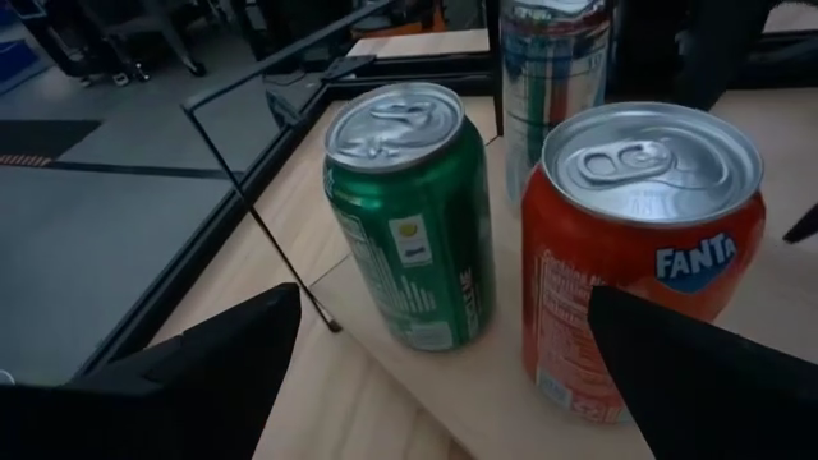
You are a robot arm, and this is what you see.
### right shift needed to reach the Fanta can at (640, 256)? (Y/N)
Y

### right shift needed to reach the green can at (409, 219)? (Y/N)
N

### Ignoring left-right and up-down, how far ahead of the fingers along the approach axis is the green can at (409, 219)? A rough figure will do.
4 centimetres

